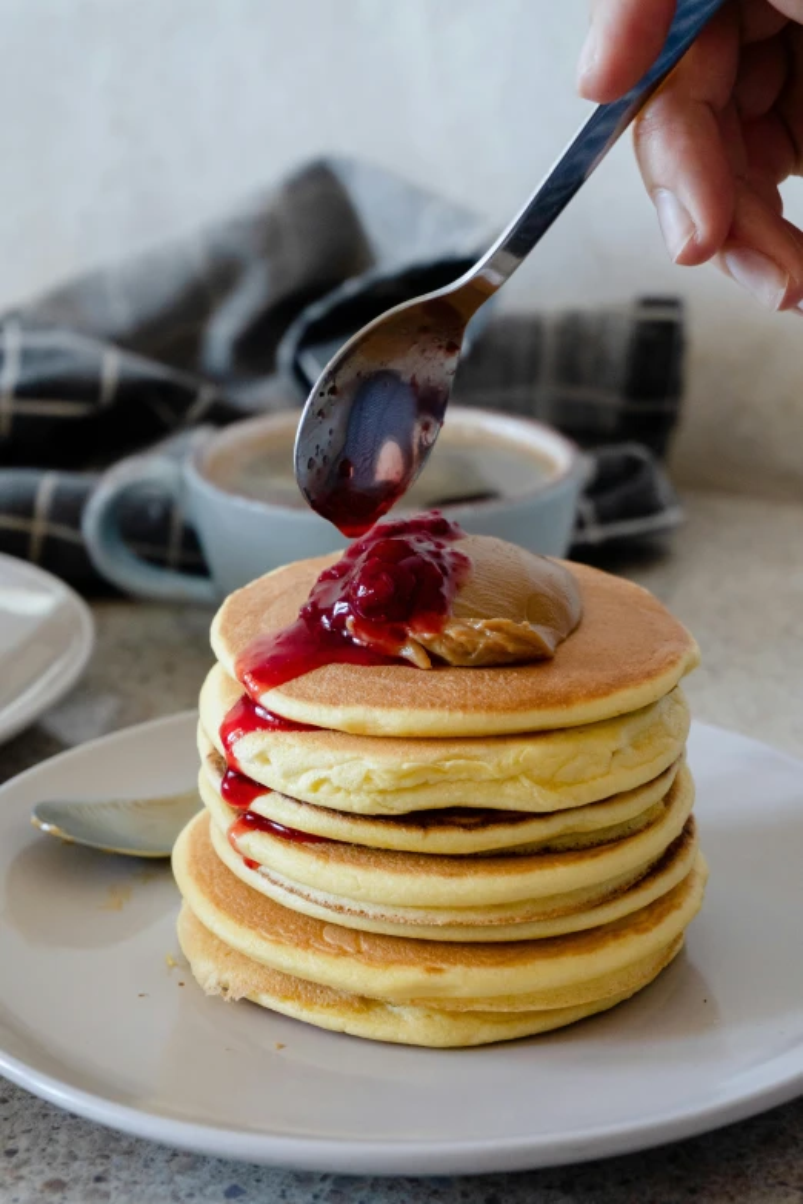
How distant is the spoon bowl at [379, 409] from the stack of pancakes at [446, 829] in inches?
4.0
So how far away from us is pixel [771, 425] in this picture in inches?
33.1
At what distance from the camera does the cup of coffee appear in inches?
23.6
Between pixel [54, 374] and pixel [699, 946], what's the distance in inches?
15.6
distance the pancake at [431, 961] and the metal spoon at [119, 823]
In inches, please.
4.3
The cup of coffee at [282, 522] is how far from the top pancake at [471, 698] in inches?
8.0
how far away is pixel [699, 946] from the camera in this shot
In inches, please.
17.4
